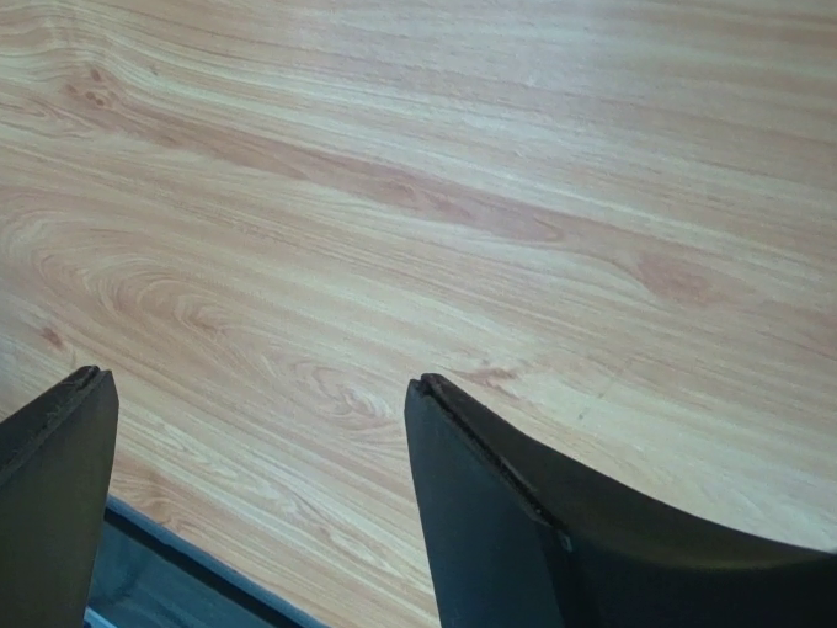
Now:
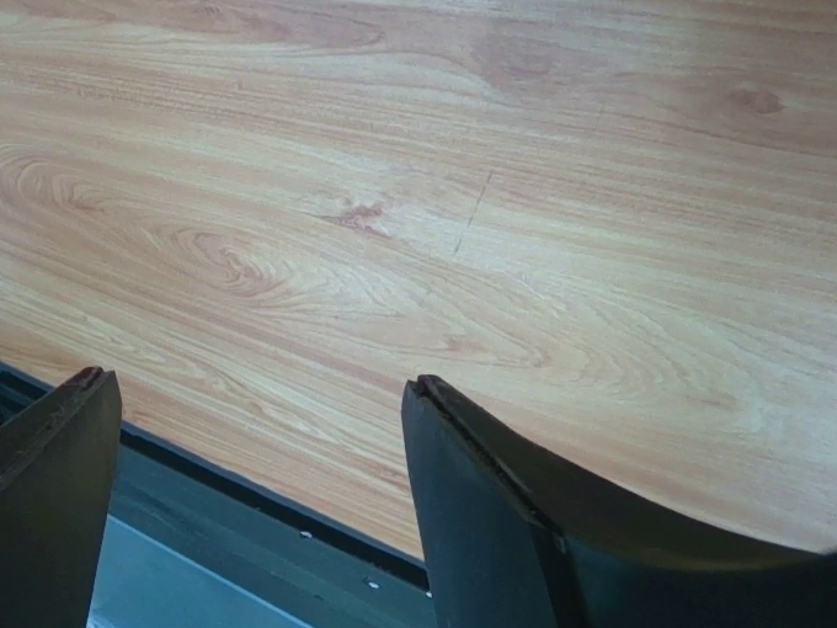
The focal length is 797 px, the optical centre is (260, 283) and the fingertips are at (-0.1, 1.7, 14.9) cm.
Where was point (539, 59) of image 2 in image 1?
[698, 279]
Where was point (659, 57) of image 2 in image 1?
[803, 294]
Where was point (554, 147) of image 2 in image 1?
[694, 348]
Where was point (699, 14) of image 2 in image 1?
out of view
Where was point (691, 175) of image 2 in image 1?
[813, 389]
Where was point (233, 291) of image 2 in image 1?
[338, 422]
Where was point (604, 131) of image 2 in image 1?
[742, 342]
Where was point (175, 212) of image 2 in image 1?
[302, 345]
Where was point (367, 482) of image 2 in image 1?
[421, 618]
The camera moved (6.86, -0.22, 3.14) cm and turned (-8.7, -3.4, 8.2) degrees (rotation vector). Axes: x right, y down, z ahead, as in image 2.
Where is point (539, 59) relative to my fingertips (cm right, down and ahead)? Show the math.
In image 1: (698, 279)
Lens distortion: small
Corrected for the turn = (698, 279) rotated by (8.7, 3.4, -8.2) degrees = (756, 85)
Disparity in x = 756 - 539 = 217 px
Pixels from centre = 756 - 260 = 496 px
Depth = (focal length * move right - pixels from centre * move ahead) / disparity = (797 * 6.86 - 496 * 3.14) / 217 = (5467.42 - 1557.44) / 217 = 3909.98 / 217 = 18.0 cm
Right of the camera = (x - centre x) * depth / focal length = (539 - 260) * 18.0 / 797 = 6.3 cm
Down from the camera = (y - centre y) * depth / focal length = (59 - 283) * 18.0 / 797 = -5.1 cm
From the fingertips = (right, down, depth) - fingertips = (6.3, -5.1, 18.0) - (-0.1, 1.7, 14.9) = (6.4, -6.8, 3.1) cm
Would the fingertips close on that exact spot? no
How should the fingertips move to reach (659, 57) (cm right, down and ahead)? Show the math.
In image 1: (803, 294)
Lens distortion: small
Corrected for the turn = (803, 294) rotated by (8.7, 3.4, -8.2) degrees = (872, 84)
Disparity in x = 872 - 659 = 213 px
Pixels from centre = 872 - 260 = 612 px
Depth = (focal length * move right - pixels from centre * move ahead) / disparity = (797 * 6.86 - 612 * 3.14) / 213 = (5467.42 - 1921.68) / 213 = 3545.74 / 213 = 16.6 cm
Right of the camera = (x - centre x) * depth / focal length = (659 - 260) * 16.6 / 797 = 8.3 cm
Down from the camera = (y - centre y) * depth / focal length = (57 - 283) * 16.6 / 797 = -4.7 cm
From the fingertips = (right, down, depth) - fingertips = (8.3, -4.7, 16.6) - (-0.1, 1.7, 14.9) = (8.4, -6.4, 1.7) cm
Would the fingertips close on that exact spot? no
